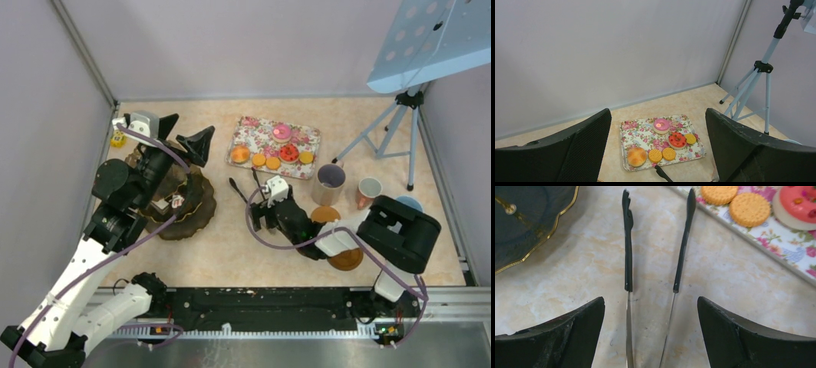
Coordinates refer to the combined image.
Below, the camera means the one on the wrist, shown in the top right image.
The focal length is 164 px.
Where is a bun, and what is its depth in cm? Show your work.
Location: (636, 155)
Edges: (627, 157), (647, 157)
Apparent span = 647 - 627 = 20 px
Real span ≈ 6.4 cm
Distance from the camera = focal length * real span / apparent span = 164 * 6.4 / 20 = 52.5 cm
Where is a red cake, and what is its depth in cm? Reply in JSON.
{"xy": [677, 139], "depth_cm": 60.4}
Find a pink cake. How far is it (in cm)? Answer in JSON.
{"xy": [661, 125], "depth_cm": 65.2}
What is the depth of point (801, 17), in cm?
42.3
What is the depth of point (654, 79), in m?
0.803
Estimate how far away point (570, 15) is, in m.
0.494
